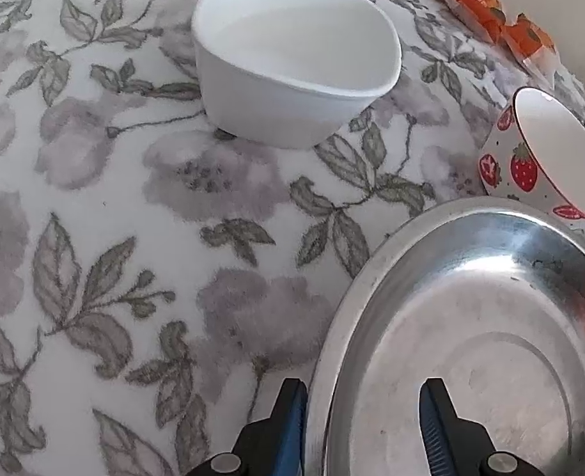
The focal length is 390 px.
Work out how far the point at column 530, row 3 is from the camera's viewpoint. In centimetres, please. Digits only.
40.9
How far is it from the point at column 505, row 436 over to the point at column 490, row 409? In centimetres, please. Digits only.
2.0
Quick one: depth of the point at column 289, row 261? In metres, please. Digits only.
0.193
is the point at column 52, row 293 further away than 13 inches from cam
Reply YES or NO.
NO.
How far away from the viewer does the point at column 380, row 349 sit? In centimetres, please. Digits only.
16.0
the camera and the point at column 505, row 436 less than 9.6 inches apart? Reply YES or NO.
YES.
